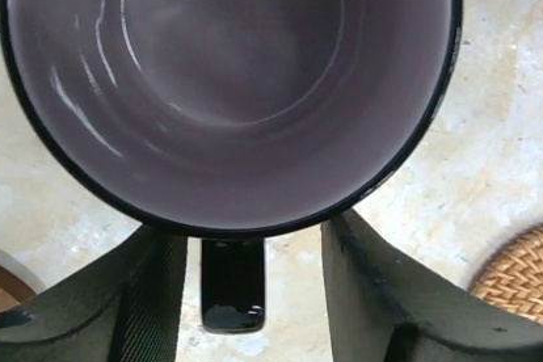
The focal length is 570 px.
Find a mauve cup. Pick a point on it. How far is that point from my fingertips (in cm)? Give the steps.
Where the fingertips would meet: at (254, 211), depth ≈ 14.9 cm
Mauve cup: at (230, 20), depth ≈ 15.9 cm
Forward = object depth − fingertip depth = 15.9 − 14.9 = 1.0 cm
Right of the fingertips ≈ -0.7 cm
Down from the fingertips ≈ -5.2 cm
Straight-line distance = √(forward² + right² + down²) = √(1.0² + (-0.7)² + (-5.2)²) = 5.3 cm
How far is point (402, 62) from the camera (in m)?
0.122
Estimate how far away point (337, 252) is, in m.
0.123
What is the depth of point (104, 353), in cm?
6.7
